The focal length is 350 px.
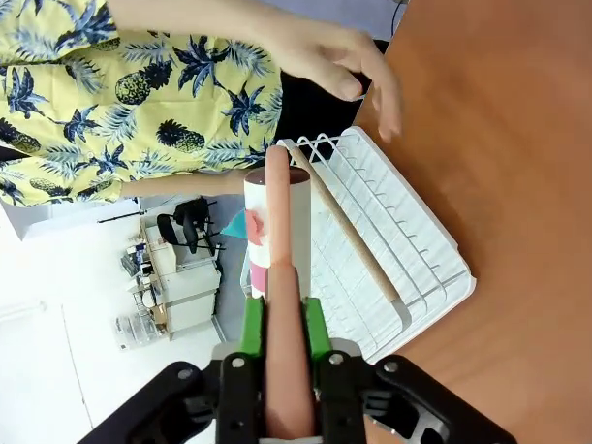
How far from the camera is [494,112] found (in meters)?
0.340

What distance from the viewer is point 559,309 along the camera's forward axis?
307 millimetres

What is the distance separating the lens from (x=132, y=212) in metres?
4.159

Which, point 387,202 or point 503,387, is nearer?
point 503,387

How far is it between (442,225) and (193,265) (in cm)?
438.8

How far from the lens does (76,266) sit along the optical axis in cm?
411.0

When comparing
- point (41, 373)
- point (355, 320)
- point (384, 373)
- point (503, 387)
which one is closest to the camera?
point (384, 373)

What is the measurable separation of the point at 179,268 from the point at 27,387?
9.577 ft

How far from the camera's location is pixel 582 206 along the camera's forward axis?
270 mm

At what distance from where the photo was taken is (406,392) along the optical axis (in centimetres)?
9.3

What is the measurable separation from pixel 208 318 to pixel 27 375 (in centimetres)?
308.2

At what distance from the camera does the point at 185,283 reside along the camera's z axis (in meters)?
4.625

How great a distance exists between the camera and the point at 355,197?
0.586 m

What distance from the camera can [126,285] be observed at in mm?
4920

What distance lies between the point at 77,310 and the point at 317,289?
509.4 centimetres

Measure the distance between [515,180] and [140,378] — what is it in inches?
204.92

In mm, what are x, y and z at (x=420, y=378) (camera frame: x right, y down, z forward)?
(38, 48, 97)

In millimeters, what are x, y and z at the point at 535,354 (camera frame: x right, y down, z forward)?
(295, 161, 340)

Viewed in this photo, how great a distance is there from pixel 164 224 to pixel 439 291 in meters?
3.967

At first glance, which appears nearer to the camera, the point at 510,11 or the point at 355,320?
the point at 510,11

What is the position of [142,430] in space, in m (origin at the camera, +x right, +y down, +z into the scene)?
(-0.042, 0.057, 0.079)

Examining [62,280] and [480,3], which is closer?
[480,3]

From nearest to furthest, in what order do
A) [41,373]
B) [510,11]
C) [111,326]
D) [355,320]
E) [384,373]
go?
[384,373]
[510,11]
[355,320]
[41,373]
[111,326]
